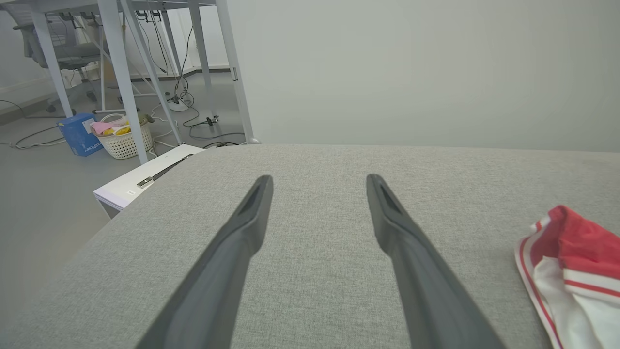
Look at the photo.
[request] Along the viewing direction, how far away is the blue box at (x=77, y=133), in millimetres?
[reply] around 1265 millimetres
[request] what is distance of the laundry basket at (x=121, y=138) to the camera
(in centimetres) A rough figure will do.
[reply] around 119 centimetres
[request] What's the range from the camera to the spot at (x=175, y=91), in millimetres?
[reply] around 2073 millimetres
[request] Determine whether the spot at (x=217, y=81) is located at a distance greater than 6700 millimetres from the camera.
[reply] no
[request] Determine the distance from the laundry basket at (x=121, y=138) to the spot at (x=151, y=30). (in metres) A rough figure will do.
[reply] around 1.62 metres
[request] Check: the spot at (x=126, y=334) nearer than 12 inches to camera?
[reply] yes
